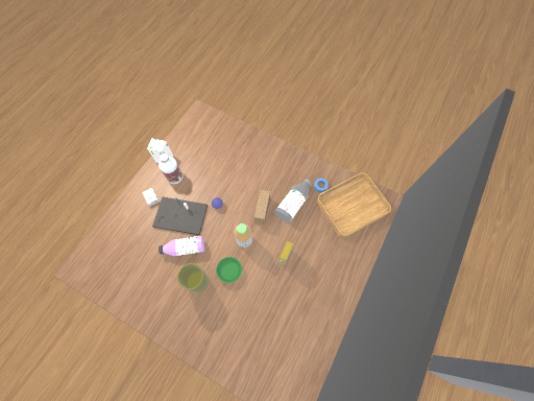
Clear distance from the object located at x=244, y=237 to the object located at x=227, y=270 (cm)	4.8
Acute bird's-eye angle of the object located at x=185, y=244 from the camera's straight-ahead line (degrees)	81
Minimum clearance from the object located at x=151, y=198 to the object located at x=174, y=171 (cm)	6.3
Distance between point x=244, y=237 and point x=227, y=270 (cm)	15.0
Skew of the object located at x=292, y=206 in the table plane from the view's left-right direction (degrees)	55
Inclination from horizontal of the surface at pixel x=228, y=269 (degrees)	0
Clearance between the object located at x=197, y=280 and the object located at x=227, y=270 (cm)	3.1
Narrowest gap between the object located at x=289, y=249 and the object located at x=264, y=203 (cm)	11.5
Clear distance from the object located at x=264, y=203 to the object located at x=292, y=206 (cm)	2.8
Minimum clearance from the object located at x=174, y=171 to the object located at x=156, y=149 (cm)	2.6
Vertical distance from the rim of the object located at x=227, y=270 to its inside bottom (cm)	2.0
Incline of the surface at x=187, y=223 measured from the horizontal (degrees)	0
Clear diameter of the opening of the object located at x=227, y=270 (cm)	8.6
